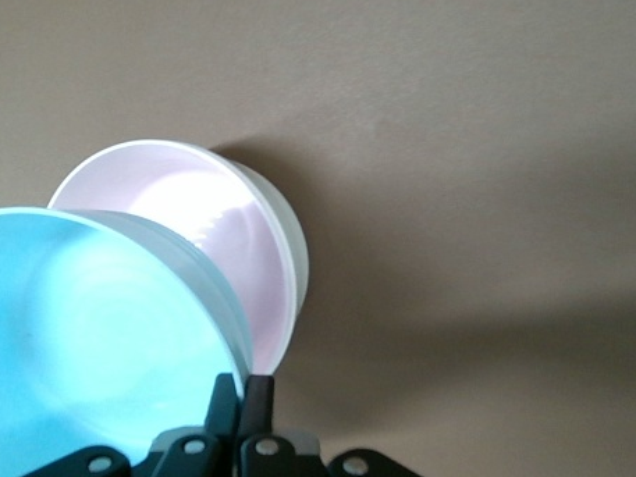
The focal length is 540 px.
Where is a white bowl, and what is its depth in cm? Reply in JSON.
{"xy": [178, 185], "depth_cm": 26.4}
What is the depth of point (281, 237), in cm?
24.1
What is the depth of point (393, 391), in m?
0.25
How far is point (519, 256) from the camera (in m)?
0.22
